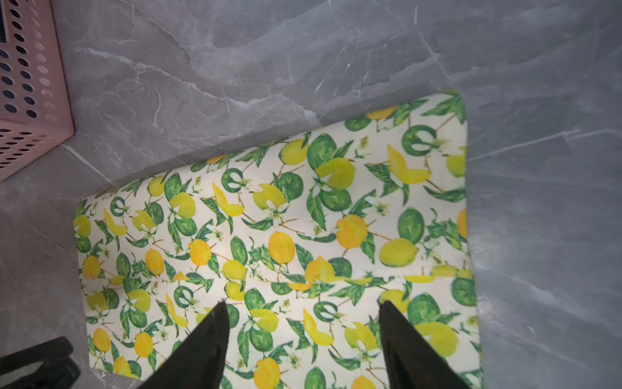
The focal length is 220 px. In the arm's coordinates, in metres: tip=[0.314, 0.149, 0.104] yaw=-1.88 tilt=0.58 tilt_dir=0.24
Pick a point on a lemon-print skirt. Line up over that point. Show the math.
Lemon-print skirt: pixel (314, 226)
Going straight down, the gripper lands at: (332, 261)
Offset right in the picture ≈ -0.013 m
Offset up in the picture ≈ 0.025 m
Picture right, in the arm's axes = (cos(yaw), sin(yaw)) = (cos(-1.88), sin(-1.88)) = (-0.304, -0.953)
Picture up, in the arm's axes = (-sin(yaw), cos(yaw)) = (0.953, -0.304)
Move = offset right × picture right + offset up × picture up = -0.013 × (-0.304, -0.953) + 0.025 × (0.953, -0.304) = (0.028, 0.005) m
New position = tip + move = (0.314, 0.149) + (0.028, 0.005) = (0.342, 0.154) m
Length of the move = √(0.028² + 0.005²) = 0.028 m
Lined up to begin with (within 0.02 m)? 0.028 ≥ 0.02, so no
